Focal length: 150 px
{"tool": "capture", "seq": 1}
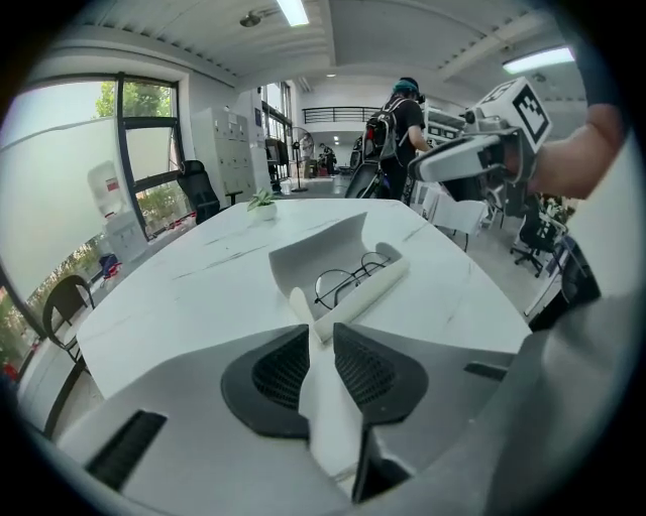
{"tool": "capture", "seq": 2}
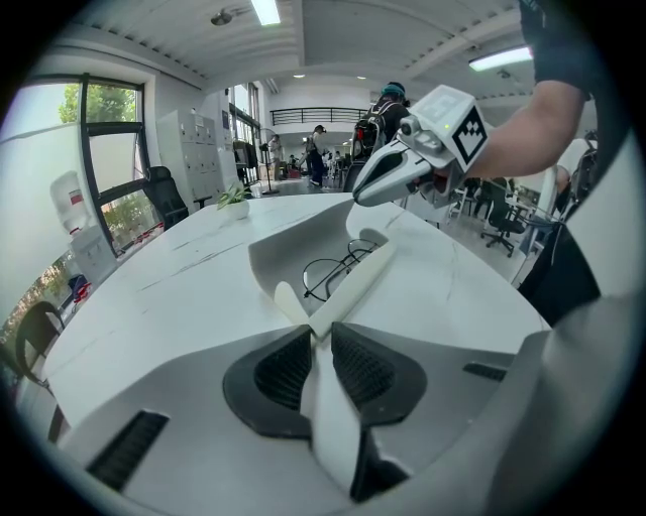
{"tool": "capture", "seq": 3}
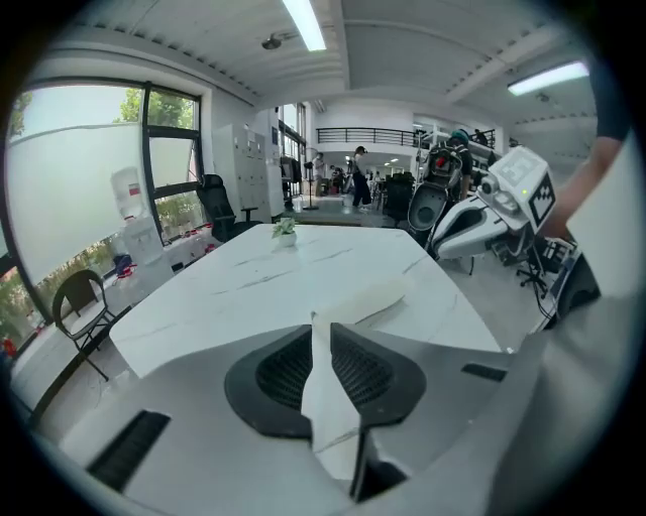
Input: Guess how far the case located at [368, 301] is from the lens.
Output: Approx. 24.5 centimeters
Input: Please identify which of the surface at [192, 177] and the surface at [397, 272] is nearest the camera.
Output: The surface at [397, 272]
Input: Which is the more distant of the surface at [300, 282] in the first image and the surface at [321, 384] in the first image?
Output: The surface at [300, 282] in the first image
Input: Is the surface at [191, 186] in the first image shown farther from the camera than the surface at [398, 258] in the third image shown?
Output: Yes
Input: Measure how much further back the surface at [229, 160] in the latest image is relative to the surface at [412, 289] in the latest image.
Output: Approx. 149.2 centimeters
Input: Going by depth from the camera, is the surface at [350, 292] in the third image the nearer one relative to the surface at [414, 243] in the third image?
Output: Yes
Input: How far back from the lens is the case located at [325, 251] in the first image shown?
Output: Approx. 21.5 centimeters
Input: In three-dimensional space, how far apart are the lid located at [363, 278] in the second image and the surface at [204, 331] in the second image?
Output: Approx. 15.6 centimeters
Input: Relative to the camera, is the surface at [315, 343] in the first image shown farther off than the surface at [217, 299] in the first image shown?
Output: No
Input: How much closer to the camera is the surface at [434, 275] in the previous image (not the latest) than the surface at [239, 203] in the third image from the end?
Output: 46.3 centimeters
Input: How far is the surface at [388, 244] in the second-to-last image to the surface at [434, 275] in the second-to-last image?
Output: Approx. 7.0 centimeters
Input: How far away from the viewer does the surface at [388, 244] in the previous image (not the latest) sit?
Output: Approx. 19.3 centimeters
